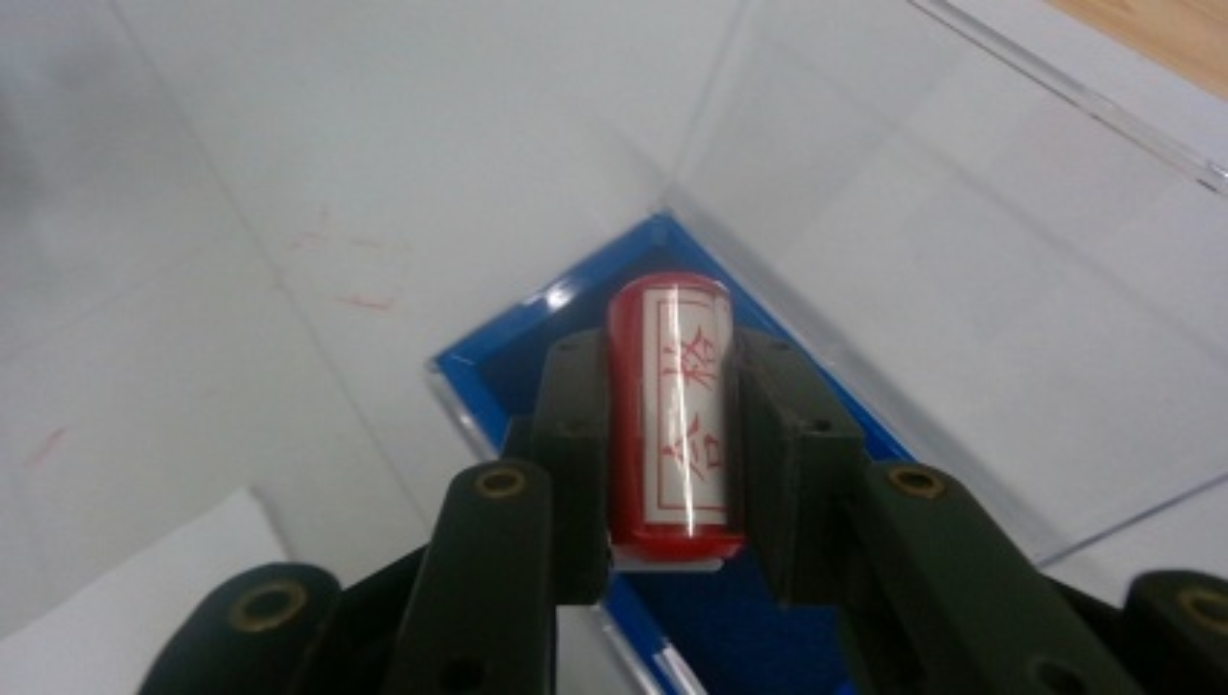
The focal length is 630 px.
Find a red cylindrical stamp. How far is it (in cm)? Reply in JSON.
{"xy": [676, 511], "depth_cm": 8.6}
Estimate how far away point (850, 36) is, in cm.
24.5
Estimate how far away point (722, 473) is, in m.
0.089
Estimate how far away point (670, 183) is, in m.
0.218
